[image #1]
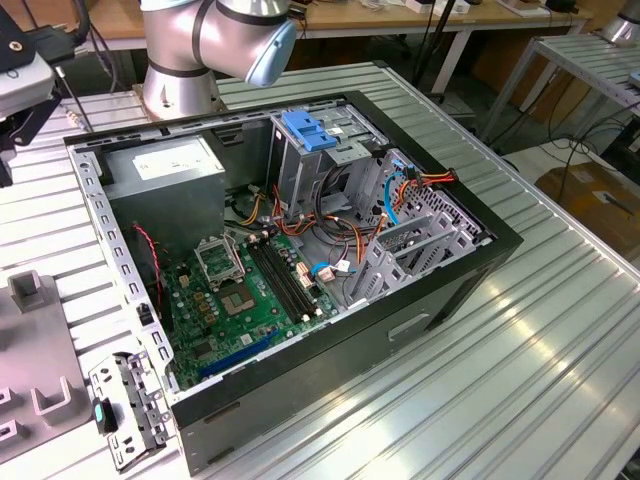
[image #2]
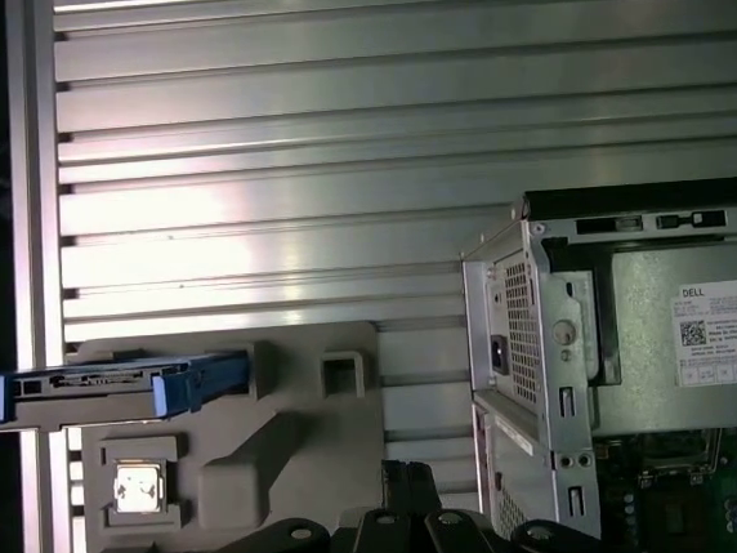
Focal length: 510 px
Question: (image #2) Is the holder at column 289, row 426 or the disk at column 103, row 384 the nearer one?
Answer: the disk

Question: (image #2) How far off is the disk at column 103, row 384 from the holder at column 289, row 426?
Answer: roughly 15.1 cm

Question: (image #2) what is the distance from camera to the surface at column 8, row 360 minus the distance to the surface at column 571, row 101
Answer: roughly 78.3 cm

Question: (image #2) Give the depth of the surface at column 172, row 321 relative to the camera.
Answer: roughly 37.6 cm

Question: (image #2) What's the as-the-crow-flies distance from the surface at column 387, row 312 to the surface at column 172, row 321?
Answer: roughly 15.9 cm

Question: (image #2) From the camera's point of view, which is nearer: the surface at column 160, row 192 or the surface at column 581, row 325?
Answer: the surface at column 581, row 325

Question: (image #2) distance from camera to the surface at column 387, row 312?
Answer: roughly 37.2 cm

